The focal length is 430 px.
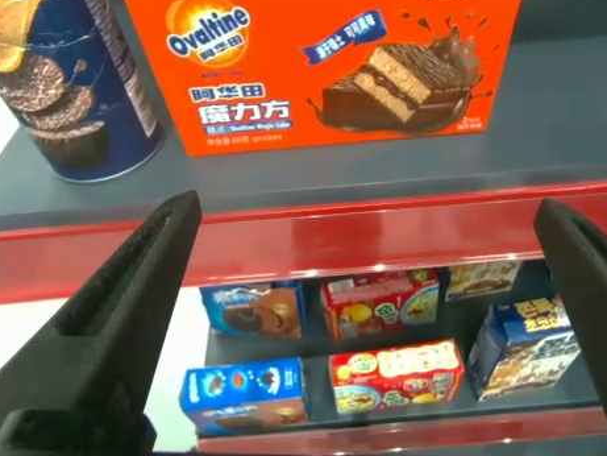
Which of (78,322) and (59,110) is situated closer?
(78,322)

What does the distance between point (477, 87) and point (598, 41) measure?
157 mm

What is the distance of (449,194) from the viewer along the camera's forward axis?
226 millimetres

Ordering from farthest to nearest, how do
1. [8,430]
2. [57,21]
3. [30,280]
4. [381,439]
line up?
1. [381,439]
2. [30,280]
3. [57,21]
4. [8,430]

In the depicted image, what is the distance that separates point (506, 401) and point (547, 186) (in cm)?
39.0

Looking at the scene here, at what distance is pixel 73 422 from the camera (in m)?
0.07

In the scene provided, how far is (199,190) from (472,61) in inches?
6.07

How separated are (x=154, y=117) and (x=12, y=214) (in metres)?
0.09

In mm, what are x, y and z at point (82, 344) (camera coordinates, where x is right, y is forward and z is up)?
(-39, 78, -21)

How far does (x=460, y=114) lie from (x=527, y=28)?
0.15 meters

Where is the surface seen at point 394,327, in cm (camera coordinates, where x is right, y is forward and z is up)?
(12.6, 58.1, -13.6)

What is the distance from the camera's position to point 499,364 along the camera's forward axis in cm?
45.4

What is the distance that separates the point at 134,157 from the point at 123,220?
0.124ft

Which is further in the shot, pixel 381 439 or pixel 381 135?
pixel 381 439

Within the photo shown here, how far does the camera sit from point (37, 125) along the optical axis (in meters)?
0.23

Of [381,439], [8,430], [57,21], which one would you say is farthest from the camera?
[381,439]

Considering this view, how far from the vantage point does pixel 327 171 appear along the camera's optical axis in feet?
0.77

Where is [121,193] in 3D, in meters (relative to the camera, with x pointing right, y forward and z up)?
(-0.097, 0.239, 0.019)

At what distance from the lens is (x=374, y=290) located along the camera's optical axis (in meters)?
0.54

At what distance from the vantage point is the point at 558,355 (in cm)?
45.8

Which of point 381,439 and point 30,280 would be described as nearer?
point 30,280

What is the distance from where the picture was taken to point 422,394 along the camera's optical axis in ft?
1.65

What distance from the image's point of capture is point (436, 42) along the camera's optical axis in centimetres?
20.2
